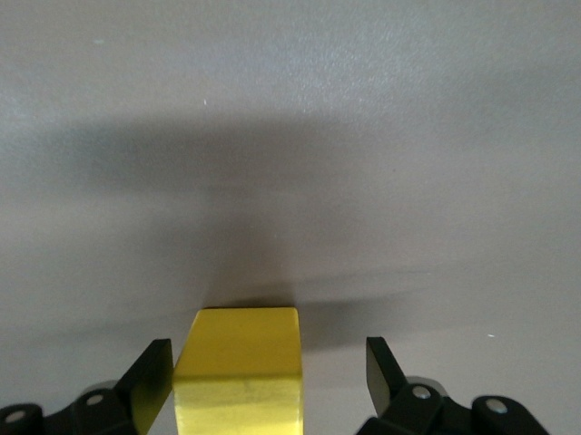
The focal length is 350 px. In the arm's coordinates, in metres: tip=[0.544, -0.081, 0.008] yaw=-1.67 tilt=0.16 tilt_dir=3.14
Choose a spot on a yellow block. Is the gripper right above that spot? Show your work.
Yellow block: at (241, 362)
Spot straight below the gripper: (269, 346)
Offset right in the image: about -0.009 m
Offset up in the image: about 0.013 m, ignoring height (the point only appears below the landing spot because of the viewpoint)
Image right, in the arm's axes = (cos(yaw), sin(yaw)) = (cos(-1.67), sin(-1.67)) = (-0.099, -0.995)
Image up, in the arm's axes = (-sin(yaw), cos(yaw)) = (0.995, -0.099)
Move = offset right * image right + offset up * image up = -0.009 * (-0.099, -0.995) + 0.013 * (0.995, -0.099) = (0.014, 0.008) m
Target = tip + move = (0.544, -0.081) + (0.014, 0.008) = (0.558, -0.073) m
Length of the move = sqrt(0.014^2 + 0.008^2) = 0.016 m
Lined up (within 0.02 m)? 0.016 < 0.02, so yes
